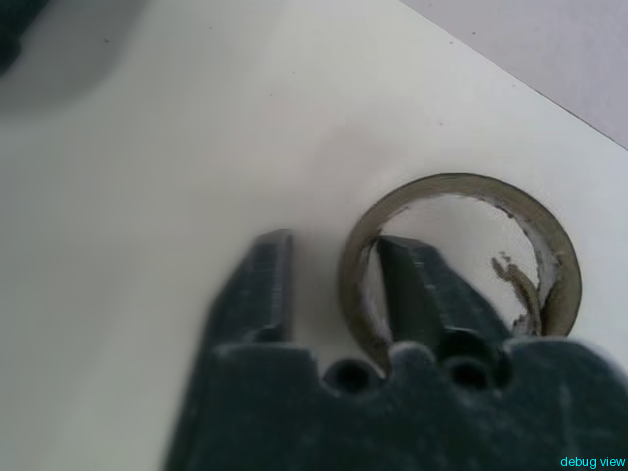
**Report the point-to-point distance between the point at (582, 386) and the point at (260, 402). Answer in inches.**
1.8

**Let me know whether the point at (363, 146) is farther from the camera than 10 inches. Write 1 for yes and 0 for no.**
0

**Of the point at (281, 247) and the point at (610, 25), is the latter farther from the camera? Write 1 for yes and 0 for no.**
1

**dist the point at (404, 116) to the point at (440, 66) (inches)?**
1.1

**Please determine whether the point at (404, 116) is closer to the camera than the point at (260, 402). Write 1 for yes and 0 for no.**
0

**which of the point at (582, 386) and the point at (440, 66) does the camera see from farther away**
point at (440, 66)

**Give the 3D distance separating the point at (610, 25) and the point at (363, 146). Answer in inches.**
5.0

